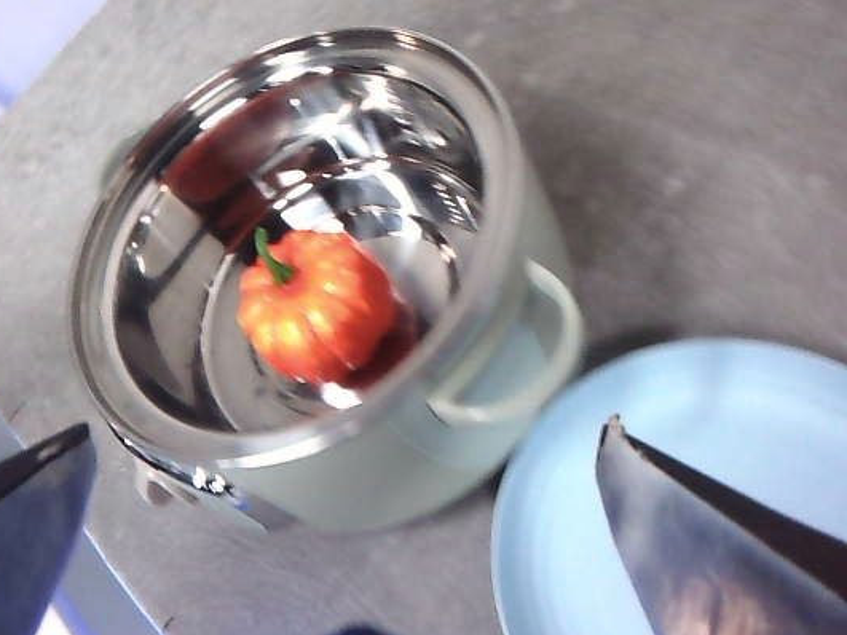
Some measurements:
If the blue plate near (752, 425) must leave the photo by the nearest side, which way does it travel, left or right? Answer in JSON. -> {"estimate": "right"}
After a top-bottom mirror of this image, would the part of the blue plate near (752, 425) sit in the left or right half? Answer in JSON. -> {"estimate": "right"}
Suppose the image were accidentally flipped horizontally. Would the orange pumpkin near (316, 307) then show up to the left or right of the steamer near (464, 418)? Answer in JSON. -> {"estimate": "right"}
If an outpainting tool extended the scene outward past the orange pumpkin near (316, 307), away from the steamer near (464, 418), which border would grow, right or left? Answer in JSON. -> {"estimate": "left"}
